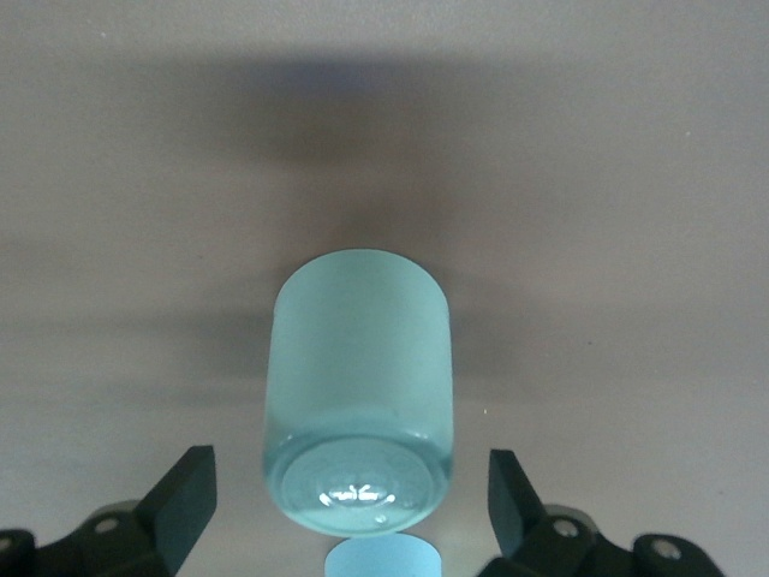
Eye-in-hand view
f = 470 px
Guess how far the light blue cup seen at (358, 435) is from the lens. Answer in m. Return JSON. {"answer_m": 0.123}
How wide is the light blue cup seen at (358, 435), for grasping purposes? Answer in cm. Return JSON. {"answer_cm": 6.0}
